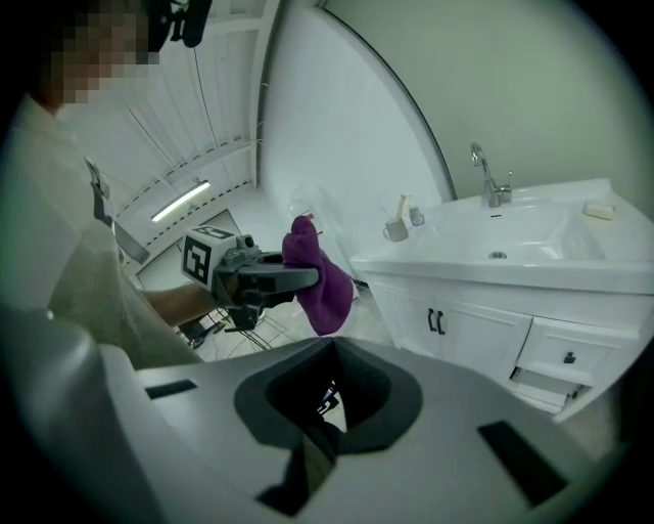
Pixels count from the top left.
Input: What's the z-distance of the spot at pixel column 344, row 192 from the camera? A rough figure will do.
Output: 1.3 meters
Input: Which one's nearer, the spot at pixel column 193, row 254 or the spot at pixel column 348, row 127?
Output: the spot at pixel column 193, row 254
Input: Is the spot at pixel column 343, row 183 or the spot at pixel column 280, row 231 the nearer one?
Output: the spot at pixel column 343, row 183
